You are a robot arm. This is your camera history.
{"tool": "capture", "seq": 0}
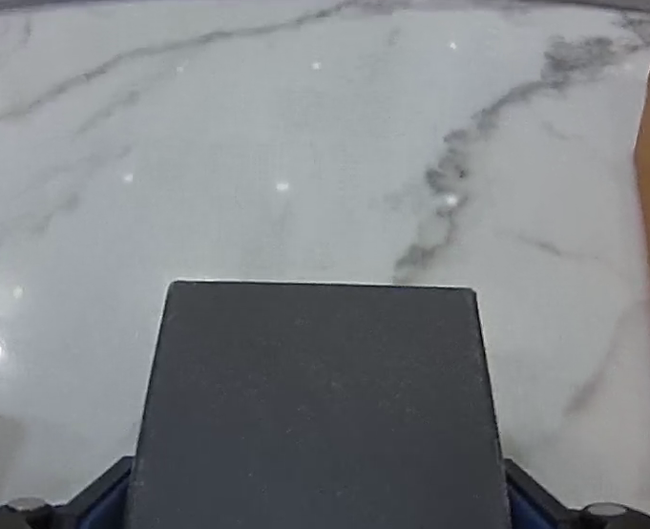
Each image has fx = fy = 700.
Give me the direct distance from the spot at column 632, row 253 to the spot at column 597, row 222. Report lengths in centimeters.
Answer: 2.3 cm
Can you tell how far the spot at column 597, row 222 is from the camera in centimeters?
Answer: 28.3 cm
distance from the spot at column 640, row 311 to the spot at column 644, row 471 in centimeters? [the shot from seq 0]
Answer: 6.8 cm
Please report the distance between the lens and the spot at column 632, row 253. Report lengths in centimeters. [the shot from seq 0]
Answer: 26.6 cm
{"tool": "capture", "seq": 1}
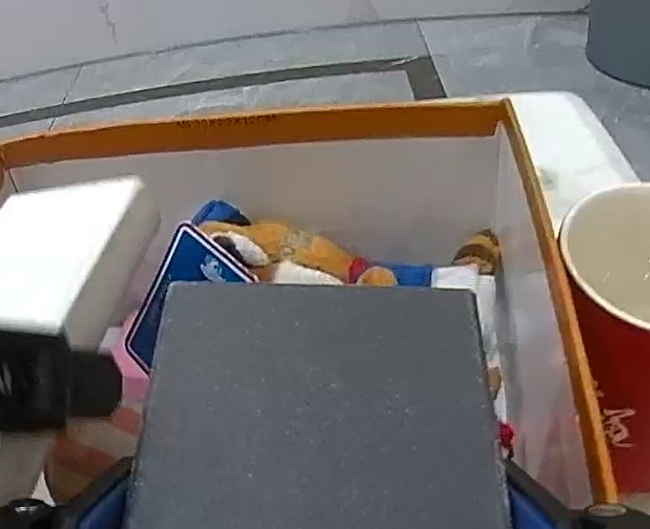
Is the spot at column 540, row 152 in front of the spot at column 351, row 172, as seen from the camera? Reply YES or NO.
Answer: NO
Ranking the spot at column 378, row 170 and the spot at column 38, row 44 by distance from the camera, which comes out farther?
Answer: the spot at column 38, row 44
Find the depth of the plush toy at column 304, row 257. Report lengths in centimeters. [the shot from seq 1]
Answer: 29.2 cm
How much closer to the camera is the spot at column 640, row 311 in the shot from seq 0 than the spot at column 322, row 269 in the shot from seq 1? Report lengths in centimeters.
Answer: 4.4 cm
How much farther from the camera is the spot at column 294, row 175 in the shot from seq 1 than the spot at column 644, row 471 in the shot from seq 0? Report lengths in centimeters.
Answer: 12.4 cm
